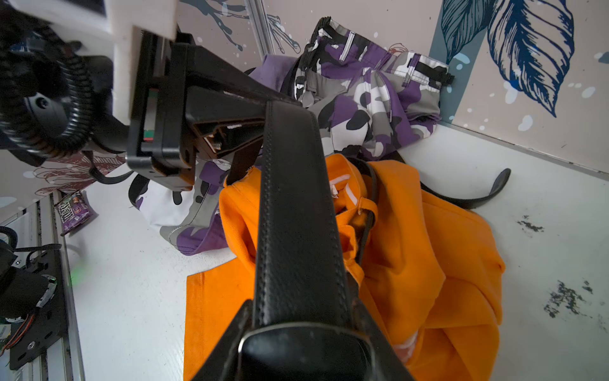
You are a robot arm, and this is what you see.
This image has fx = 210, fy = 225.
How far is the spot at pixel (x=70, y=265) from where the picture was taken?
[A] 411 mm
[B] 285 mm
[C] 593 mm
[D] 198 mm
A
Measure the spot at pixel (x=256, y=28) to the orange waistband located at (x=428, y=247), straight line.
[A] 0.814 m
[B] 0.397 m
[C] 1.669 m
A
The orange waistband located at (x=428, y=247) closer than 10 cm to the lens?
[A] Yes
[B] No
B
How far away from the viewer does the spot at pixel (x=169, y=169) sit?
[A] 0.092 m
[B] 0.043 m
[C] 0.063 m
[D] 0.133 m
D
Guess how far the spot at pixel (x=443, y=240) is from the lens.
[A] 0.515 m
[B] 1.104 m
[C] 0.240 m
C
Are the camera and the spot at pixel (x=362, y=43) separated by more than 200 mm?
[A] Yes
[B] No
A
